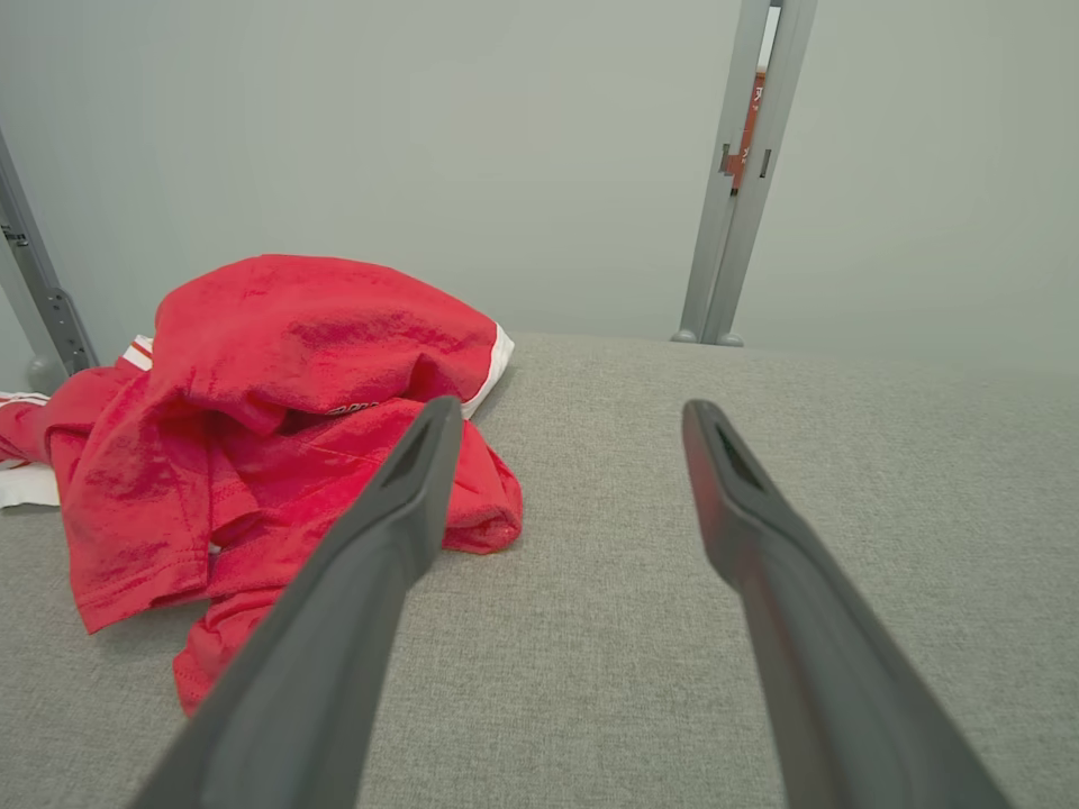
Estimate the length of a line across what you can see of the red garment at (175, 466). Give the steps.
Real size ≈ 23.4 cm
Edges: (70, 579), (365, 264)
Size in pixels = √((365 - 70)² + (579 - 264)²) = 432 px
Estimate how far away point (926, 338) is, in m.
0.79
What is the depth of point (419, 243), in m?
0.76
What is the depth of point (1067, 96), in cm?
61.0
